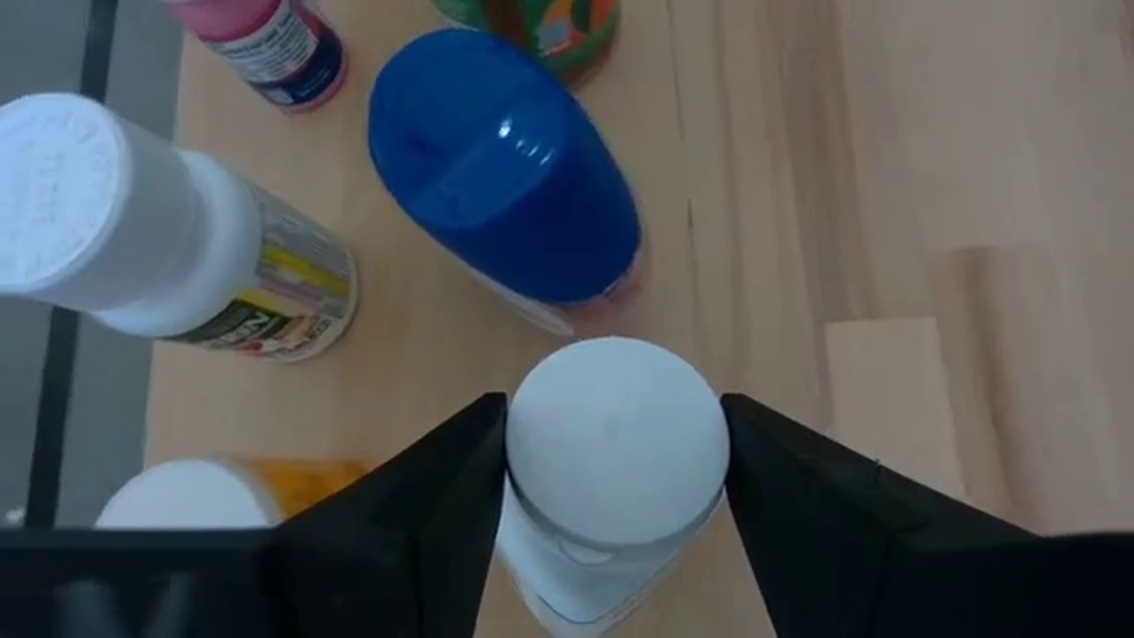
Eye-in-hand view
Operator: The white cap at (615,433) less wide than 0.6 in?
Robot: No.
Operator: In the actual world, the white bottle at (147,241) is how far from the white cap at (615,433), in inches?
Robot: About 4.3 in.
Operator: Which is further into the scene, the white bottle at (147,241) or the white cap at (615,433)?
Robot: The white bottle.
